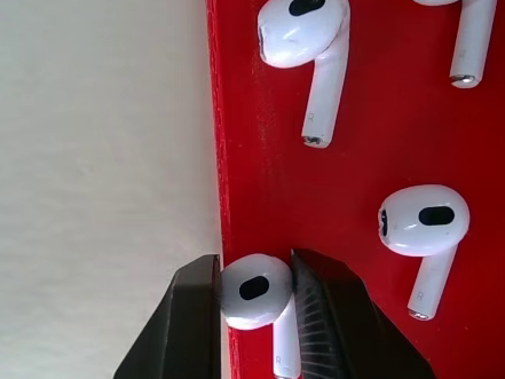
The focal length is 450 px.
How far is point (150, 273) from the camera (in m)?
0.112
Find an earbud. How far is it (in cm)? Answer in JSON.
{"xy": [424, 219], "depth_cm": 9.3}
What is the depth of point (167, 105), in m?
0.104
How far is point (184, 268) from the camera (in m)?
0.087
